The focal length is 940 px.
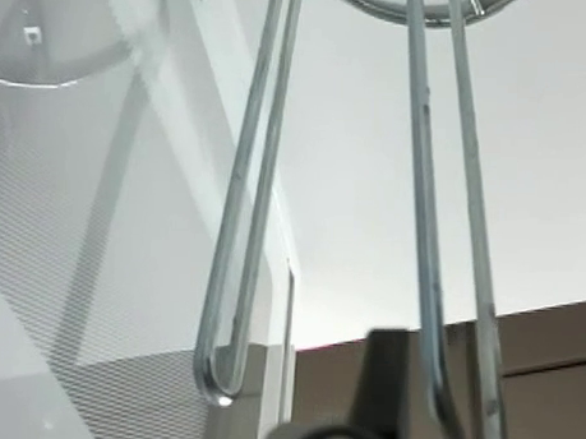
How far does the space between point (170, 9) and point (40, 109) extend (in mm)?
99

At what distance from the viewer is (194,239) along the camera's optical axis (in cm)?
38.3

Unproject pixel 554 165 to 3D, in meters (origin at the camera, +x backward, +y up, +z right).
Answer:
(-0.462, 0.028, 0.132)

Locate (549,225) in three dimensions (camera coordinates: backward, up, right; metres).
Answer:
(-0.487, -0.003, 0.137)

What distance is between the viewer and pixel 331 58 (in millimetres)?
431

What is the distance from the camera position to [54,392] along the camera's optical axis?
201 millimetres

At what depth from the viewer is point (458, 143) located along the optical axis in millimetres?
458

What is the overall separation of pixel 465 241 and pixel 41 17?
0.276 m

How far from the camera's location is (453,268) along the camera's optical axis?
50.9 centimetres

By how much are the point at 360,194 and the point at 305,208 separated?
0.029 metres

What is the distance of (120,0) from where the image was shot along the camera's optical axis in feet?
1.114

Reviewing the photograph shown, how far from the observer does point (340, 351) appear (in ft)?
3.455

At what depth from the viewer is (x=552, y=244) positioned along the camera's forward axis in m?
0.494

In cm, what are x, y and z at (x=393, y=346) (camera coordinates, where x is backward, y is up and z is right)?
(-14.9, -2.0, 1.6)

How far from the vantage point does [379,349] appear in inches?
5.84
